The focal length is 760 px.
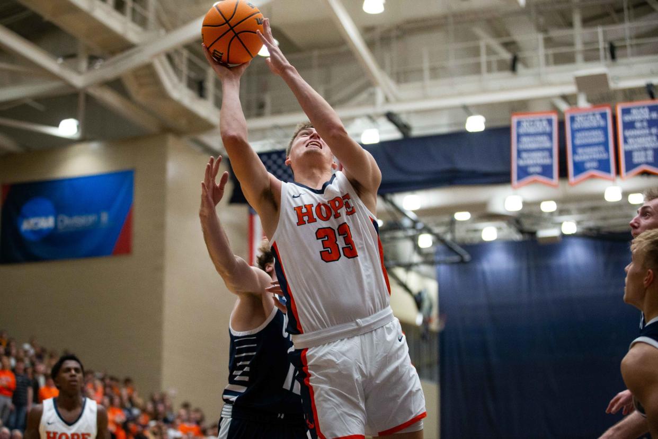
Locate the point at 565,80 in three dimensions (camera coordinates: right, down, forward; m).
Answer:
(5.37, -3.15, 17.23)

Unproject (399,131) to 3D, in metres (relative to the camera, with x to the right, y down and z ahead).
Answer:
(1.74, -2.18, 18.81)

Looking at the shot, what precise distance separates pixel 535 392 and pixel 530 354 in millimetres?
1014

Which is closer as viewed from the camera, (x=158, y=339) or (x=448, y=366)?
(x=158, y=339)

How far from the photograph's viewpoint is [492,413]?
20.9 m

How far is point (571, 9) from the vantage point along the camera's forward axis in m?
19.0

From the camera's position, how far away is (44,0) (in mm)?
14555

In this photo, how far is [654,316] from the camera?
3545mm

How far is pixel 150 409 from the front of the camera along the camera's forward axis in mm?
16328

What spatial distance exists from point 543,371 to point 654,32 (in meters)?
9.27

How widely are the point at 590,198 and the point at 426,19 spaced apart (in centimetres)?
602

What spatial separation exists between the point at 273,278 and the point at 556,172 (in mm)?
11519

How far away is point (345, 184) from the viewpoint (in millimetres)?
3838

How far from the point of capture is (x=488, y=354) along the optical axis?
21.4 metres

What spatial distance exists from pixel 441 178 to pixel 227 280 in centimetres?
1247

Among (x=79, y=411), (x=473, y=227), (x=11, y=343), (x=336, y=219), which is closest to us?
(x=336, y=219)

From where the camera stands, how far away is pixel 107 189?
19.8 m

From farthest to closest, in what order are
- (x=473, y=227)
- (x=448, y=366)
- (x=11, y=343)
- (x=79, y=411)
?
(x=473, y=227), (x=448, y=366), (x=11, y=343), (x=79, y=411)

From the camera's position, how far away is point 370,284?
12.2 ft

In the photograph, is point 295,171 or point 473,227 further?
point 473,227

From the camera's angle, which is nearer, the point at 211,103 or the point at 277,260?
the point at 277,260

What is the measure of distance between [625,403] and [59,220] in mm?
17715

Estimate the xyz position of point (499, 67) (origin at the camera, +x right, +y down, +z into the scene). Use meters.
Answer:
(4.55, -4.06, 20.25)
